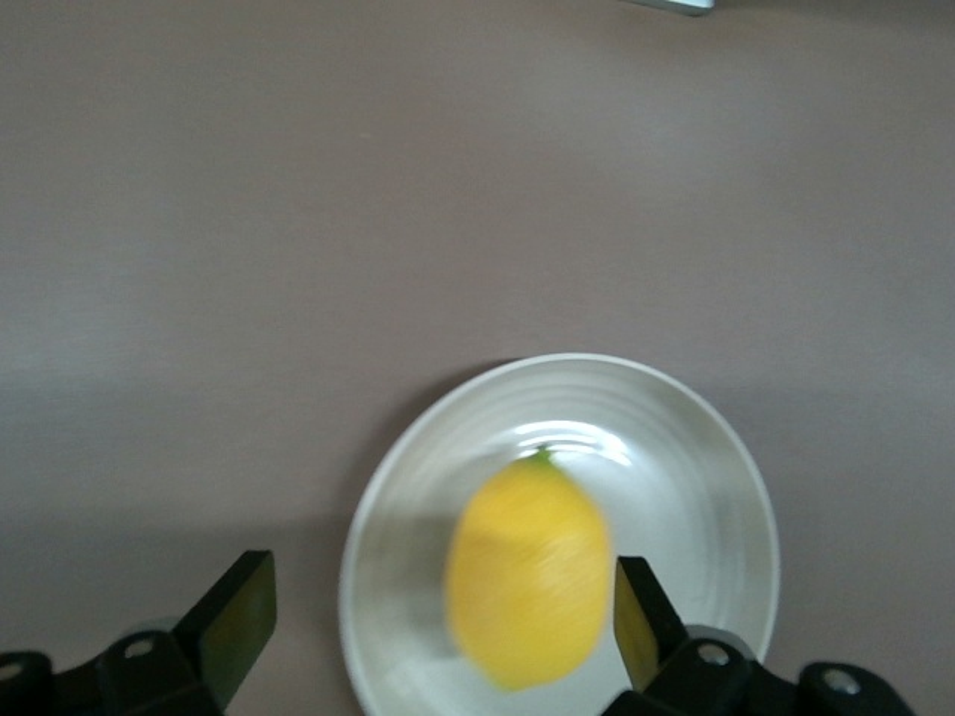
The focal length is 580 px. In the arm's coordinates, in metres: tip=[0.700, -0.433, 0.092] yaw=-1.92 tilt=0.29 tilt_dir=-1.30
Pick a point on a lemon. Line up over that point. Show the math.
Lemon: pixel (528, 581)
Spot straight below the gripper: (413, 528)
Error right in the picture ≈ 0.035 m
Error up in the picture ≈ -0.012 m
Picture right, in the arm's axes = (cos(yaw), sin(yaw)) = (cos(-1.92), sin(-1.92)) = (-0.342, -0.940)
Picture up, in the arm's axes = (-sin(yaw), cos(yaw)) = (0.940, -0.342)
Move = error right × picture right + error up × picture up = 0.035 × (-0.342, -0.940) + (-0.012) × (0.940, -0.342) = (-0.023, -0.029) m
Target = tip + move = (0.700, -0.433) + (-0.023, -0.029) = (0.677, -0.462) m
Distance to move = √((-0.023)² + (-0.029)²) = 0.037 m
Already lined up (within 0.02 m)? 0.037 ≥ 0.02, so no
